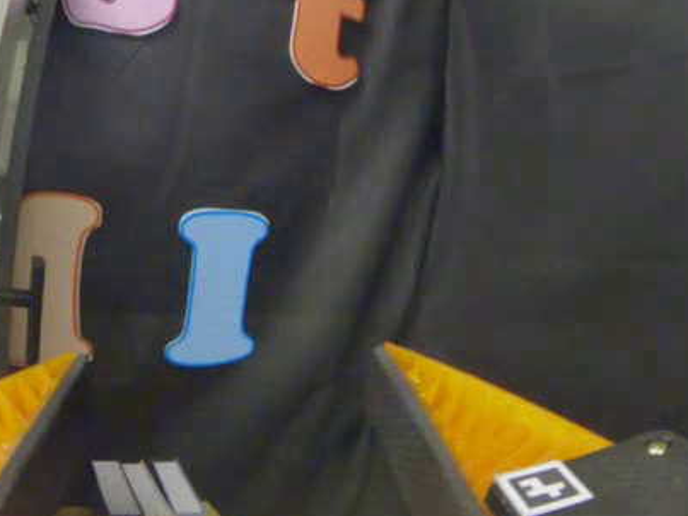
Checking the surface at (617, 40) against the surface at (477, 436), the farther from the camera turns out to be the surface at (617, 40).
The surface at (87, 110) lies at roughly 72.5 cm from the camera.
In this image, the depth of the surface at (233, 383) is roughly 95.1 cm.
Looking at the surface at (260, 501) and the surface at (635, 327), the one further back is the surface at (260, 501).
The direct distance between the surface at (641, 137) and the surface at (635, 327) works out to 31.1 cm.
